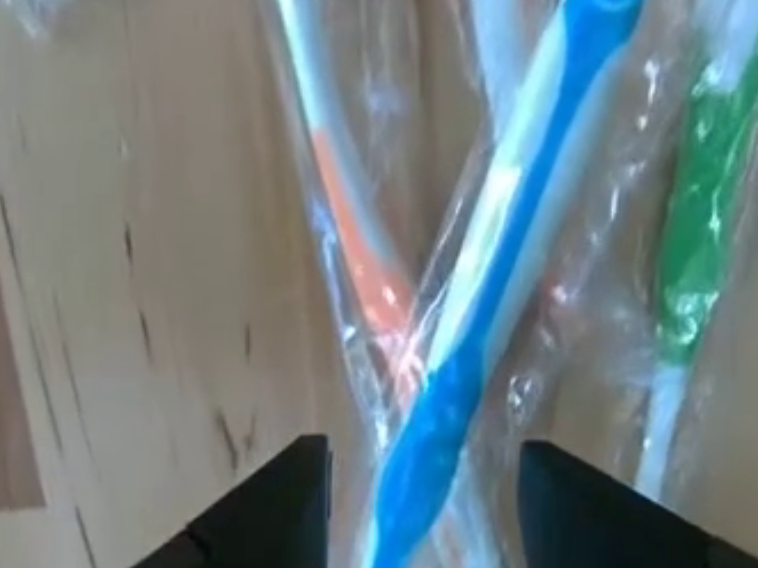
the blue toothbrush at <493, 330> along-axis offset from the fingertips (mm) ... 23
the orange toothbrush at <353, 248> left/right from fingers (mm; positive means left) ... 11
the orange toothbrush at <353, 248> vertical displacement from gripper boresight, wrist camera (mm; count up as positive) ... 30
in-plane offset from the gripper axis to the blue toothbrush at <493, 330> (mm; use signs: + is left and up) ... (-12, 17)
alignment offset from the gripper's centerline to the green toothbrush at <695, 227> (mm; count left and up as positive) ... (-52, 31)
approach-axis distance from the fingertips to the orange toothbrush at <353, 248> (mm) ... 27
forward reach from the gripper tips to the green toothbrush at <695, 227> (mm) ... 41
